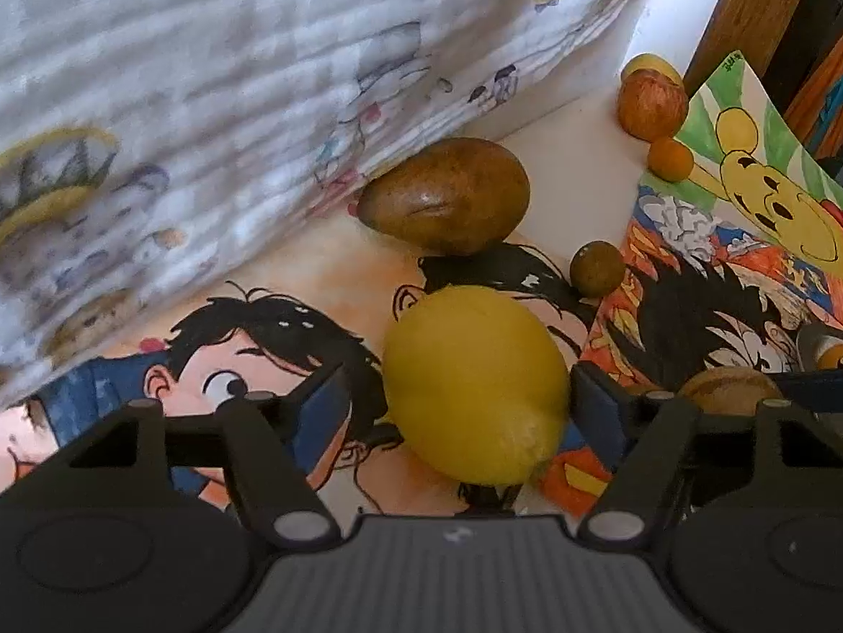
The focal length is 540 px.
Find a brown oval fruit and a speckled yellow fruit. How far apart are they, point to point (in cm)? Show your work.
Brown oval fruit: at (456, 197), depth ≈ 21.2 cm
Speckled yellow fruit: at (473, 370), depth ≈ 13.0 cm
Offset in the image plane ≈ 4.9 cm
Depth offset = 21.2 - 13.0 = 8.2 cm
Total distance = sqrt(offset in the image plane^2 + depth offset^2) = sqrt(4.9^2 + 8.2^2) = 9.6 cm
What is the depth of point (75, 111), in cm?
7.3
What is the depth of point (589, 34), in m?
0.30
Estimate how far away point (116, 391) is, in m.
0.14
